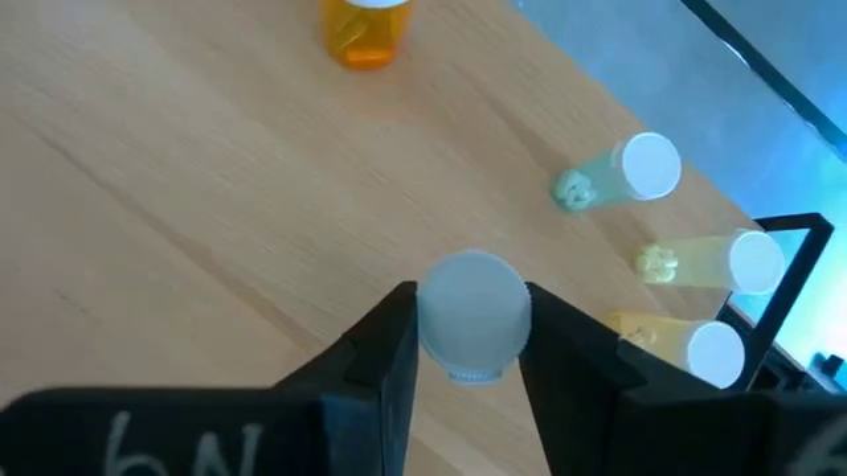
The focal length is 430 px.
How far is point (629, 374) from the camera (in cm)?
6.3
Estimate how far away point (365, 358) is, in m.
0.069
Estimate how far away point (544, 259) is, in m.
0.217
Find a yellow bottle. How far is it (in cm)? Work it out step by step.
Pixel: (365, 24)
Edge pixels: (324, 35), (402, 35)
Span in pixels = 402 - 324 = 78 px
True span ≈ 3.6 cm
Depth = focal length * true span / span in pixels = 430 * 3.6 / 78 = 19.8 cm
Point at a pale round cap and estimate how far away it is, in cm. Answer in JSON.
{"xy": [716, 345], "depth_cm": 16.8}
